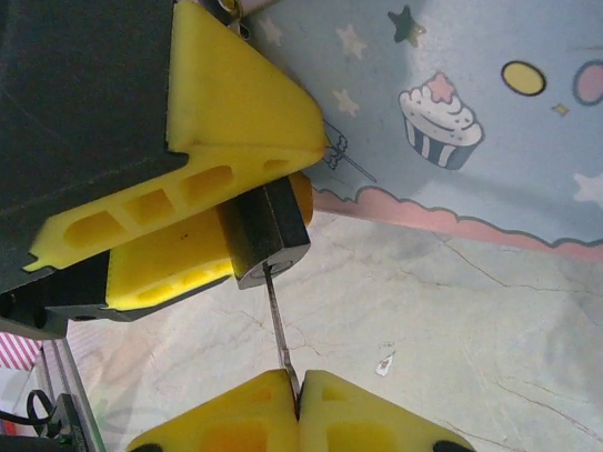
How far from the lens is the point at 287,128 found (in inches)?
3.53

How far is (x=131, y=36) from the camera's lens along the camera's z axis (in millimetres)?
79

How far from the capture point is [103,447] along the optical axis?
13.33 inches

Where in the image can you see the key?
[278, 319]

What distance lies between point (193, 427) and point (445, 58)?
0.073 metres

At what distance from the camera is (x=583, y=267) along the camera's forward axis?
0.131 m

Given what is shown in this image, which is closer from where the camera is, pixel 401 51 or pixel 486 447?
pixel 401 51

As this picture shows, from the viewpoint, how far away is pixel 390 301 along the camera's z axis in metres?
0.179

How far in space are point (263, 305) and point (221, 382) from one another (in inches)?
2.04

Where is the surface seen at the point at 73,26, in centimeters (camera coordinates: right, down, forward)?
(-4.2, -3.7, 7.9)

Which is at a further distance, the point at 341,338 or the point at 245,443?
the point at 341,338

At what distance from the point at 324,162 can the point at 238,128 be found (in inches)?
1.53

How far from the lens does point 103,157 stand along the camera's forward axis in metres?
0.069

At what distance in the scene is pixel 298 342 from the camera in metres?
0.212

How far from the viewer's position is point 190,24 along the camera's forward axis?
0.081 meters

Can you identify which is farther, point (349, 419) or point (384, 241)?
point (384, 241)

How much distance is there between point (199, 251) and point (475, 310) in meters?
0.096

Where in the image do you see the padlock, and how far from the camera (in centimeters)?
(268, 233), 9.8 centimeters

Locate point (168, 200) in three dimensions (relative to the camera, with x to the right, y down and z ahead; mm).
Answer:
(-27, -5, 88)

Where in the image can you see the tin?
(494,97)
